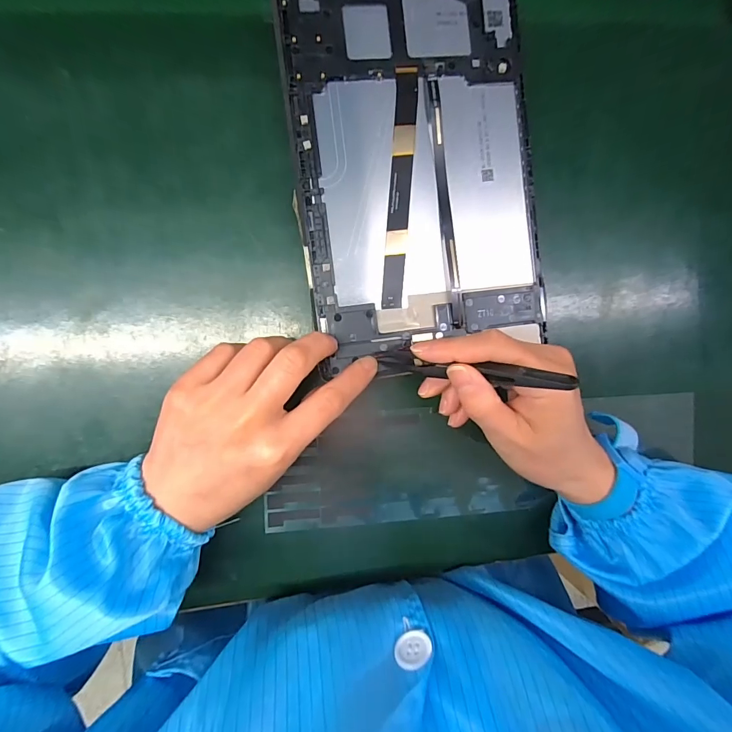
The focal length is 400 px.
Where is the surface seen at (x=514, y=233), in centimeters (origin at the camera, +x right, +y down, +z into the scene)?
(10.0, -8.9, 26.1)

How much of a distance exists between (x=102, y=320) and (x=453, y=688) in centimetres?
29.1

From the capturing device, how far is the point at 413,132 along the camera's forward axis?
25.0cm

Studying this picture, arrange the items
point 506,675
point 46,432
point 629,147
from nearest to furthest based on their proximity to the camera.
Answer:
point 506,675
point 46,432
point 629,147

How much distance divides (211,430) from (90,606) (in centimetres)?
9.2

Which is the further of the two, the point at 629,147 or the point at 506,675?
the point at 629,147

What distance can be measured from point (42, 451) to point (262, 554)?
15.9 centimetres

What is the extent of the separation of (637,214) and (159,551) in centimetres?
38.7

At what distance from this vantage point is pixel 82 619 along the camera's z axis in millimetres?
190

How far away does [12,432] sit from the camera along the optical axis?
266 millimetres

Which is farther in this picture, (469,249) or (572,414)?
(469,249)

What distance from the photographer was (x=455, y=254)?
0.834ft

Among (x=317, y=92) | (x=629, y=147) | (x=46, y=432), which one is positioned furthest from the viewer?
(x=629, y=147)

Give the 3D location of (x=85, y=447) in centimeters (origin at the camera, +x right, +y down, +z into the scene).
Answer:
(-18.1, 5.2, 26.8)

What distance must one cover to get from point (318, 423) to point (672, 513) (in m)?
0.219

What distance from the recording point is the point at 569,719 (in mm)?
185

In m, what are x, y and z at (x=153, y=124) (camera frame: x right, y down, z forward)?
(-0.136, -0.156, 0.257)

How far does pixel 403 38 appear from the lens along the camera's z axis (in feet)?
0.802

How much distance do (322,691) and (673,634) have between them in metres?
0.209

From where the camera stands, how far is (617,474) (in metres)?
0.243

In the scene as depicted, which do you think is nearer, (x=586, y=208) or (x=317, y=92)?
(x=317, y=92)

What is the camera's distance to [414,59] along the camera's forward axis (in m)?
0.247

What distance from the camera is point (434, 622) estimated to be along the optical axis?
0.752 feet
